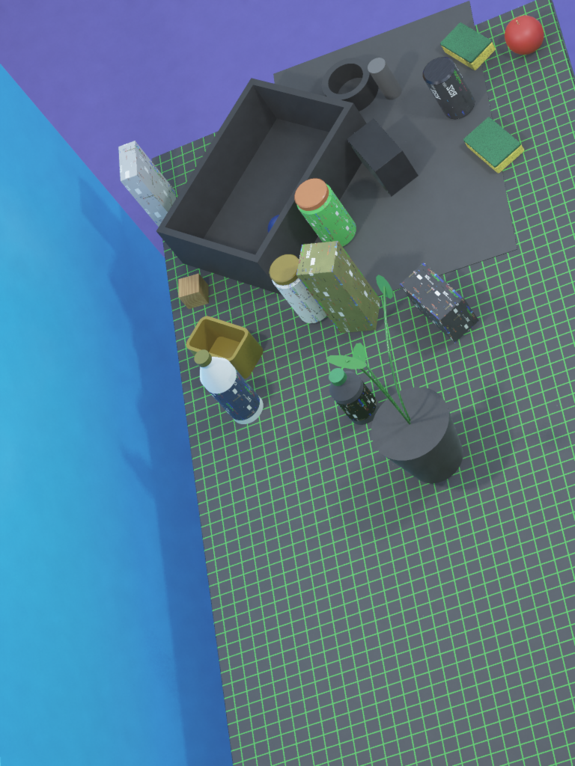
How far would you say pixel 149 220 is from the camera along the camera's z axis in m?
5.76

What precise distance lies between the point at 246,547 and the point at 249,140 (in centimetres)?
90.9

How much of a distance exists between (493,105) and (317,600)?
1.07m

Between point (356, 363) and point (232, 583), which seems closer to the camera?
point (356, 363)

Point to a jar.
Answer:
(295, 289)

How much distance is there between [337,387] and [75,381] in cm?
50.8

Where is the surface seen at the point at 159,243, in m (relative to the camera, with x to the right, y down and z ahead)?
(-0.337, -0.366, 5.708)

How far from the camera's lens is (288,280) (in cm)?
403.2

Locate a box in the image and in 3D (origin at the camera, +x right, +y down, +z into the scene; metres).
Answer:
(439, 302), at (0.275, -0.146, 3.952)

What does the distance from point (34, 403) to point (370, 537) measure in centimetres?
64.0

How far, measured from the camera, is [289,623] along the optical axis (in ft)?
12.60

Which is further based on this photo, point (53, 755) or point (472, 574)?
point (472, 574)

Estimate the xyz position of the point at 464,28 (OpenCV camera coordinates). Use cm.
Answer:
(35.2, -70.7, 432.8)

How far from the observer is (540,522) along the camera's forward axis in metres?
3.73

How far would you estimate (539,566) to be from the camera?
368.9 centimetres

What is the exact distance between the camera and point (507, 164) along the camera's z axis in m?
4.14

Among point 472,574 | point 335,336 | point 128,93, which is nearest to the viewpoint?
point 472,574

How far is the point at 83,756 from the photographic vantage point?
11.495ft

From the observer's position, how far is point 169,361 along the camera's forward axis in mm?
4621
